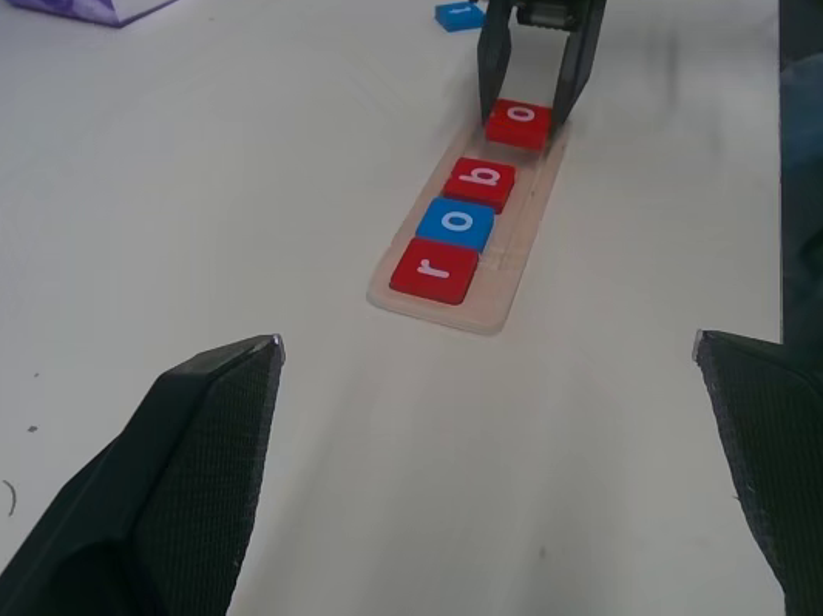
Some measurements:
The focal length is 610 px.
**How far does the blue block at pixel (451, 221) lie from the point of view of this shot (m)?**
approximately 0.255 meters

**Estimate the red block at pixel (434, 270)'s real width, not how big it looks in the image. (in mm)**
approximately 29 millimeters

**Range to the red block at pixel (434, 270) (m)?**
approximately 0.235 meters

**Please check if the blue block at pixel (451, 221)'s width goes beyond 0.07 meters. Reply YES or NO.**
NO

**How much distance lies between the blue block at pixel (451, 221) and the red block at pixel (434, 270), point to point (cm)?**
approximately 3.0 centimeters

